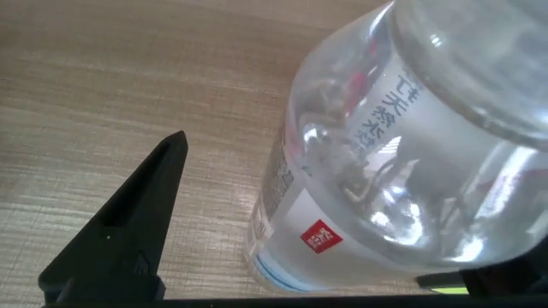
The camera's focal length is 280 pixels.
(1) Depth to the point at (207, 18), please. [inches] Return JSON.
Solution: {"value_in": 10.8}
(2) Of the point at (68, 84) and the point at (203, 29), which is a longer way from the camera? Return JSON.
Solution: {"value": "point at (203, 29)"}
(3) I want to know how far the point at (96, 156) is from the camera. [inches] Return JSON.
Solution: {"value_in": 7.8}
